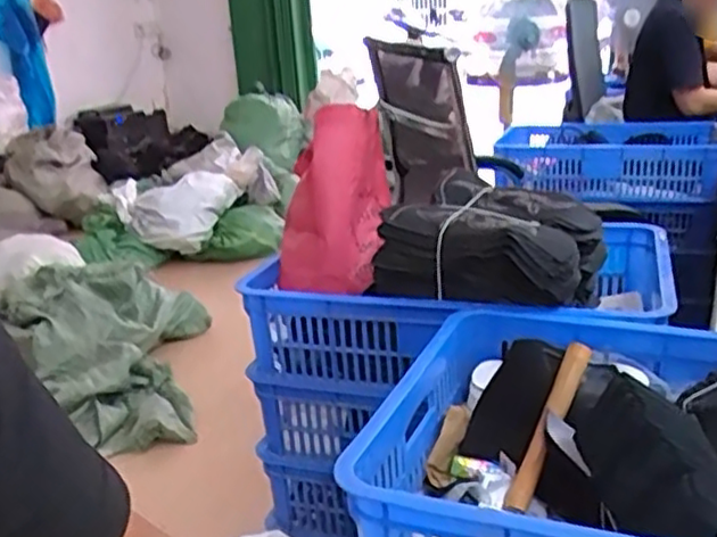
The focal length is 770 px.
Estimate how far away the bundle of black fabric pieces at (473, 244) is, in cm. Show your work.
Endpoints: (379, 232), (606, 248)
True span: about 30.4 cm
Span in the image = sqrt((606 - 379)^2 + (248 - 232)^2) = 228 px
Distance from the camera = focal length * true span / span in the image = 770 * 30.4 / 228 = 102.7 cm
